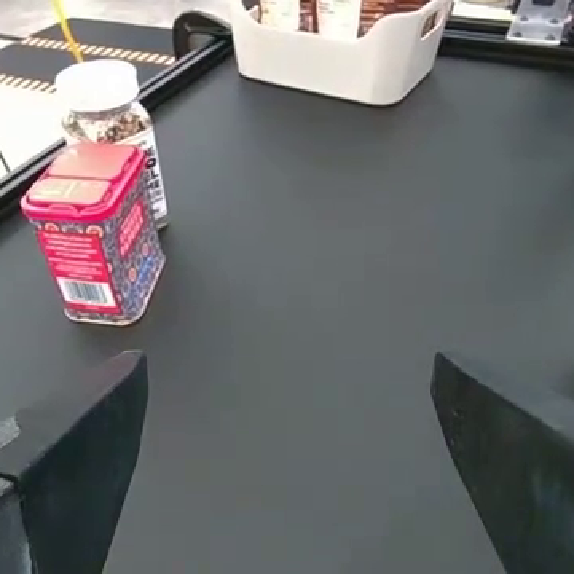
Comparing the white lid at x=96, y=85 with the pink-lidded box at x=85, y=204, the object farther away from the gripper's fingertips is the white lid.
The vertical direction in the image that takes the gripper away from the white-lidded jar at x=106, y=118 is down.
